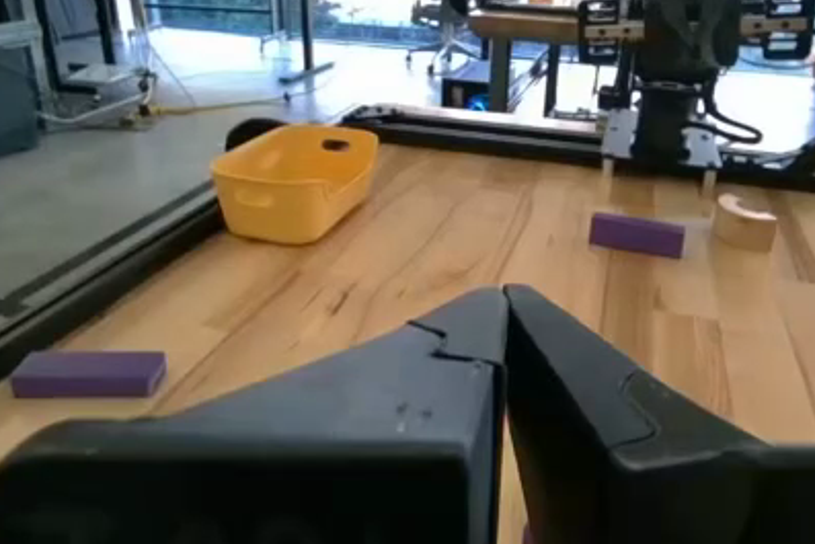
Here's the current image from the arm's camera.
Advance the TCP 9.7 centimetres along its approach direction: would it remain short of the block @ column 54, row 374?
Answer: yes
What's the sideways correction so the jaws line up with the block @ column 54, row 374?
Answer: 22.0 centimetres left
